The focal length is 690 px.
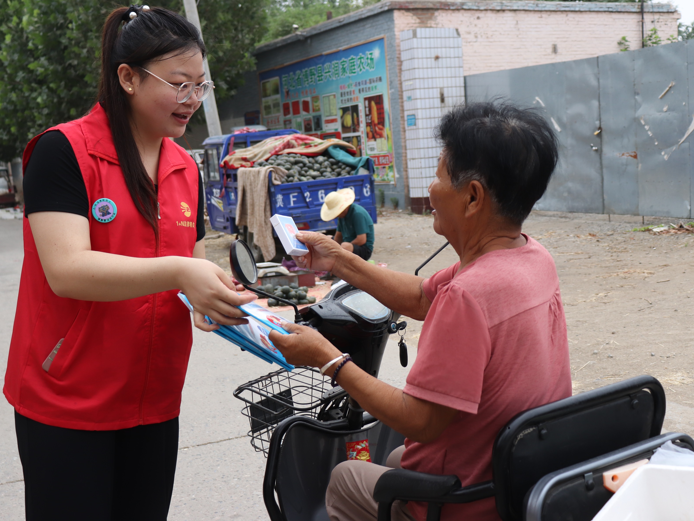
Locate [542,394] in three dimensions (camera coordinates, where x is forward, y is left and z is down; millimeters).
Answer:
(1643, -467, 319)

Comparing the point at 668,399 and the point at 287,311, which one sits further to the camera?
the point at 287,311

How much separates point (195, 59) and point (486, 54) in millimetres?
14899

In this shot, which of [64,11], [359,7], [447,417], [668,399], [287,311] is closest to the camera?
[447,417]

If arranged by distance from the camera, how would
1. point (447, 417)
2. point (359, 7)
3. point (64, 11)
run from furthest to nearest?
1. point (359, 7)
2. point (64, 11)
3. point (447, 417)

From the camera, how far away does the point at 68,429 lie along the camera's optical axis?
1.74 m

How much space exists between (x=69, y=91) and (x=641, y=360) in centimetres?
1780

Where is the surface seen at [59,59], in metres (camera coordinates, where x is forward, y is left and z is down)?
(18.58, 7.68, -5.38)

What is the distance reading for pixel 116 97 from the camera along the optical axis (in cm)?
180

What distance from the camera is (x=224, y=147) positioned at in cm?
1178

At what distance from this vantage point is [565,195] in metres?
12.8

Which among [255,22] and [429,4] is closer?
[429,4]

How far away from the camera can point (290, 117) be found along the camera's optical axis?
19.6 m

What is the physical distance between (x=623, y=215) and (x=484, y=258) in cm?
1147

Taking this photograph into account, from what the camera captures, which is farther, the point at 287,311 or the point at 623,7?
the point at 623,7

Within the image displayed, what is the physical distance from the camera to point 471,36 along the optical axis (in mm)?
15471

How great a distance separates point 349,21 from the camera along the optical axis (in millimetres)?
16196

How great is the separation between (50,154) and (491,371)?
114 centimetres

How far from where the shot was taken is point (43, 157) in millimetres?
1628

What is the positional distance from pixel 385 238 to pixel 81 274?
11.1 metres

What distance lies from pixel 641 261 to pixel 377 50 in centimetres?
903

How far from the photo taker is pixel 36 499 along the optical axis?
1767mm

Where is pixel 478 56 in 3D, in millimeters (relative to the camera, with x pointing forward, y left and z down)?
(15618, -2974, -4615)
